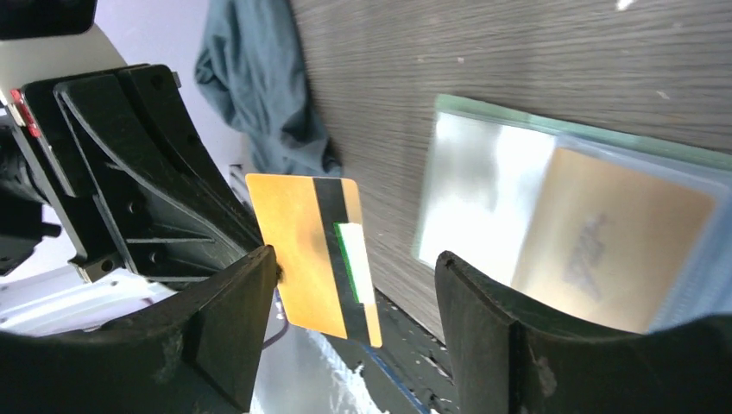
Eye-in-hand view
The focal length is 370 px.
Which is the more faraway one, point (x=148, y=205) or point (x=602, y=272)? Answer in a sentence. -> I think point (x=148, y=205).
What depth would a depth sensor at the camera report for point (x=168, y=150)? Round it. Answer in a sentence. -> That's 7 in.
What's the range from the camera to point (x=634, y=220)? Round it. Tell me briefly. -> Roughly 5 in from the viewpoint.
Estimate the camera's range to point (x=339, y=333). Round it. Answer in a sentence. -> I'd estimate 7 in.
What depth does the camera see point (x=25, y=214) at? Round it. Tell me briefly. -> Depth: 9 in.
